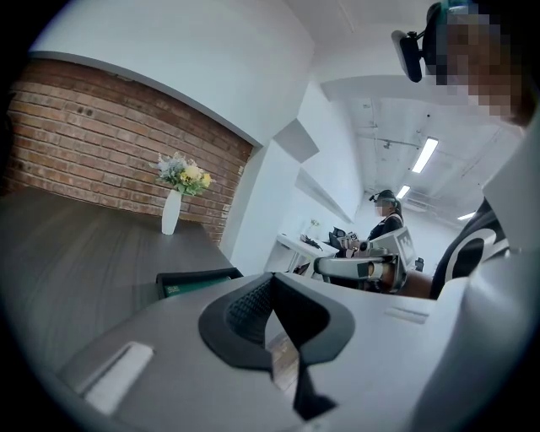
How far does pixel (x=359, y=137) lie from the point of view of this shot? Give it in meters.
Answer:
2.151 m
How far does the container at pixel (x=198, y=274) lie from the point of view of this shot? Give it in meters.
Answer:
0.254 m
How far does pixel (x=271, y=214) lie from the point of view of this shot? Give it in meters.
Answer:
1.010 m
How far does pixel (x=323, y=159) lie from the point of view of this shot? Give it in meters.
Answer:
1.460 m
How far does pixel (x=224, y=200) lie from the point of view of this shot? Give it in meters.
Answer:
0.895 m
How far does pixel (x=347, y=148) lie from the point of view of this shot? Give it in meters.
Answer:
1.980 m
